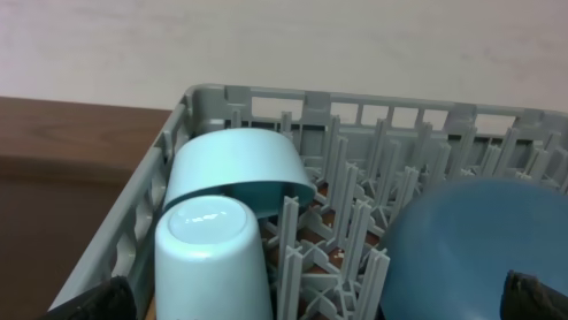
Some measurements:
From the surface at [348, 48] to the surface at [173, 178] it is 38.7 cm.
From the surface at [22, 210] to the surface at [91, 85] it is 28.7 cm.
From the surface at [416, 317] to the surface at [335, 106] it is 32.9 cm.
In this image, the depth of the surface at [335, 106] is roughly 49.6 cm.
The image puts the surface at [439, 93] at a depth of 59.4 cm.
